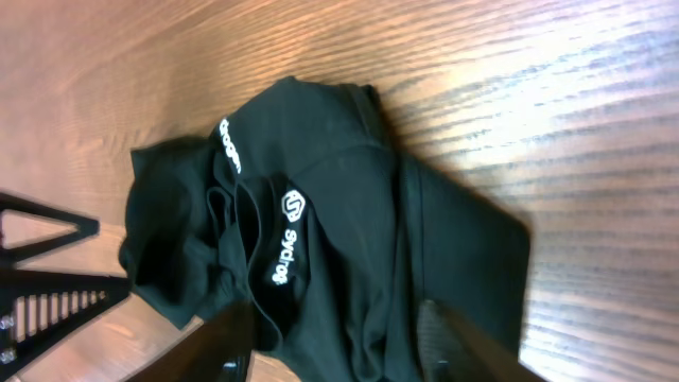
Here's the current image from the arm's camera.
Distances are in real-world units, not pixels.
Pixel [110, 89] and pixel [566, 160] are 18.7 inches apart.
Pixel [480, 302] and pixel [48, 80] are 26.5 inches apart.
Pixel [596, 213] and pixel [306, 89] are 6.2 inches apart.
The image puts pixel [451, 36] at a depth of 7.3 inches.
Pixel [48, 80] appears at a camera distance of 21.0 inches.
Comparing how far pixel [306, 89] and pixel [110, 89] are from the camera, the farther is pixel [110, 89].
